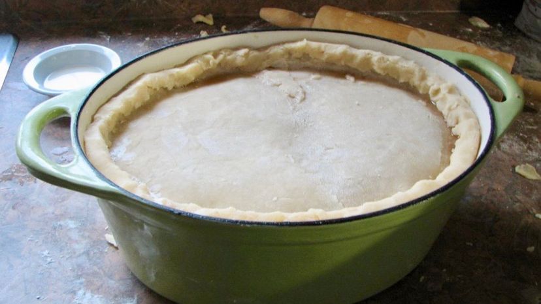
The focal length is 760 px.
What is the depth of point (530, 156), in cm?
61.9
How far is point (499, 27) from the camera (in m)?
0.799
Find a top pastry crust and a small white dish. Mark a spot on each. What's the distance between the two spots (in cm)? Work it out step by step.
Top pastry crust: pixel (270, 125), depth ~ 53.6 cm
Small white dish: pixel (70, 68), depth ~ 71.8 cm
Offset across the image ~ 20.0 cm
Depth offset = 71.8 - 53.6 = 18.2 cm
Straight-line distance = sqrt(offset across the image**2 + depth offset**2) = sqrt(20.0**2 + 18.2**2) = 27.0 cm
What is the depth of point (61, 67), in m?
0.715
